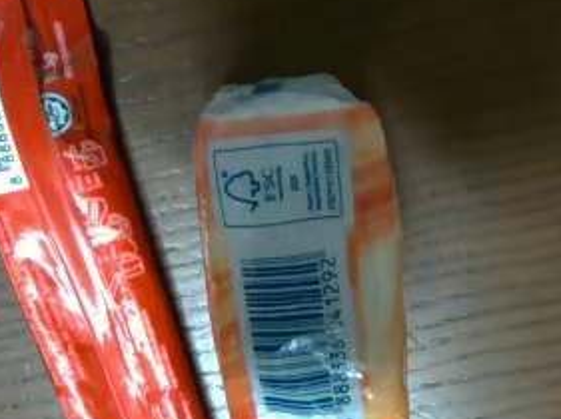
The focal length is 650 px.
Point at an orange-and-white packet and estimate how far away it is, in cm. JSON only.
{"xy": [296, 196], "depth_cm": 8.3}
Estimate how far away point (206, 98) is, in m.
0.131
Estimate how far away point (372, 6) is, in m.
0.127
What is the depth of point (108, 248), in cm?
13.0
